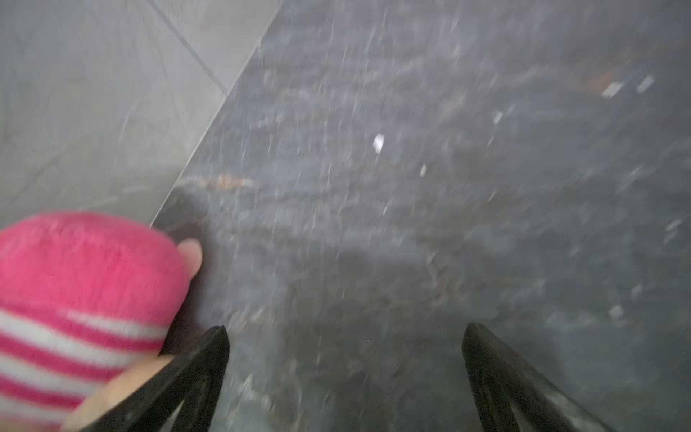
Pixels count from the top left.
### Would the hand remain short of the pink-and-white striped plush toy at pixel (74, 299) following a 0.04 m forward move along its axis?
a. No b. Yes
a

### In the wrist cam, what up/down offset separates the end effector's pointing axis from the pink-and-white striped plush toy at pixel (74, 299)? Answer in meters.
up by 0.004 m

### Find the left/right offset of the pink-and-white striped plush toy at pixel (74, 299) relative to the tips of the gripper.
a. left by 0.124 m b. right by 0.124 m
a

